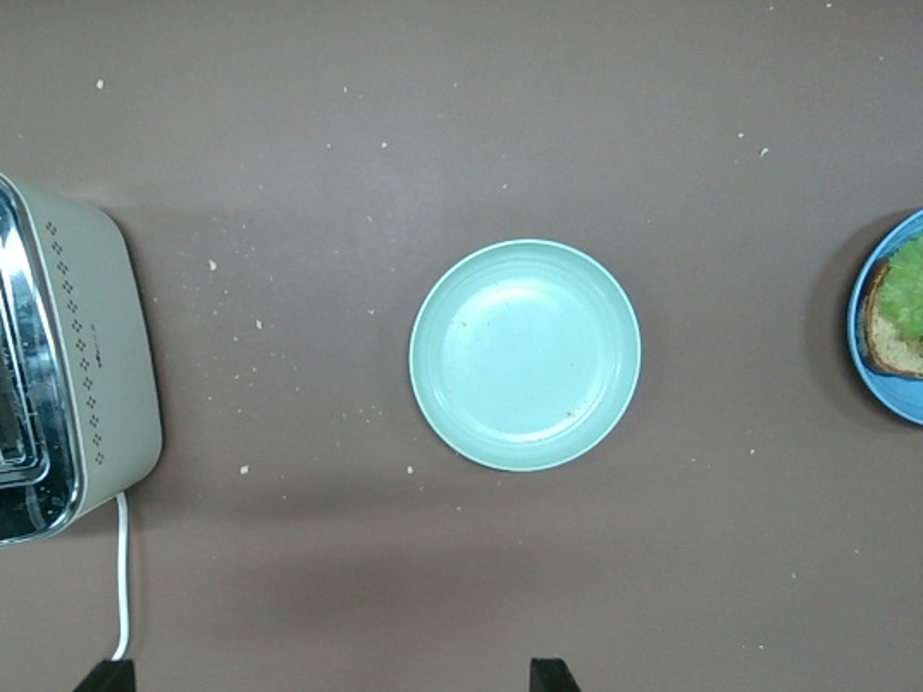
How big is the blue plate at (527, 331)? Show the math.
Actual span ≈ 19.9 cm
Opposite edges: (525, 240), (525, 470)
Span in the image = 470 − 240 = 230 px
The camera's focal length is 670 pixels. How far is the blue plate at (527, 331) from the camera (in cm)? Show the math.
Distance from the camera = focal length × actual span ÷ span in the image = 670 × 19.9 ÷ 230 = 58.0 cm
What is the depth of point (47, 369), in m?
0.419
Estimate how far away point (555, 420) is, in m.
0.596
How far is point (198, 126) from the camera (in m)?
0.569
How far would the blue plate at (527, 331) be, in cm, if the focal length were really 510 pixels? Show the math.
Distance from the camera = focal length × actual span ÷ span in the image = 510 × 19.9 ÷ 230 = 44.1 cm
